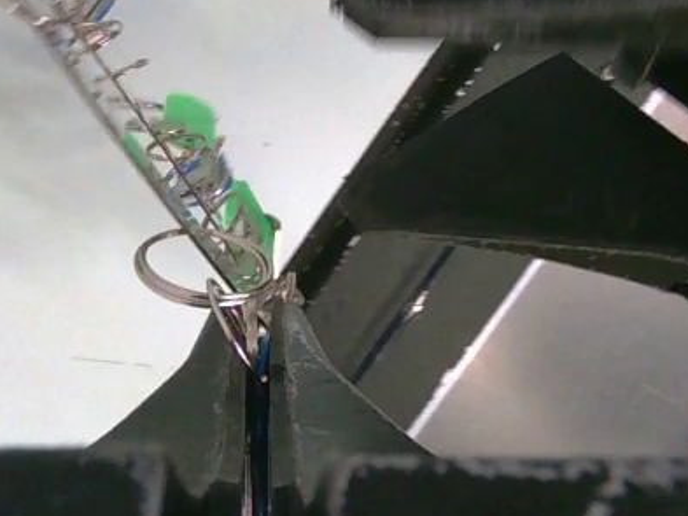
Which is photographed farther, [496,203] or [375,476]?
[496,203]

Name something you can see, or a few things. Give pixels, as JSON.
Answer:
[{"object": "blue key", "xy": [259, 501]}]

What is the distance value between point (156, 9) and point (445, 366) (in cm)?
28.5

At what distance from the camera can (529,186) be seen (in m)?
0.174

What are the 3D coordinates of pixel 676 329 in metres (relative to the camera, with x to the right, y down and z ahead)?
(0.246, 0.052, 0.590)

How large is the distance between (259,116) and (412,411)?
0.728ft

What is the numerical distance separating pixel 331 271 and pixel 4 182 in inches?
7.30

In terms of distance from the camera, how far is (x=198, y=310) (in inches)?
15.99

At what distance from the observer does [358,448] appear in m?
0.080

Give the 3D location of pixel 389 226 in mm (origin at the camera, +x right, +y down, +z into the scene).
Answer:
(10, -7, 169)

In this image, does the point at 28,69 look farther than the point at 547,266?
No

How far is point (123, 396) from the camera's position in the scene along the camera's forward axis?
404 millimetres

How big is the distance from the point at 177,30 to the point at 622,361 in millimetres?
403

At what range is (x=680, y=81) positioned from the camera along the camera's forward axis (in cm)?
19.4

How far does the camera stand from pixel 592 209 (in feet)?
0.557

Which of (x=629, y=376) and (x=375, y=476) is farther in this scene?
(x=629, y=376)

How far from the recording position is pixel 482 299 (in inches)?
19.19

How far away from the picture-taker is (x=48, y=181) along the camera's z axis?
0.345m
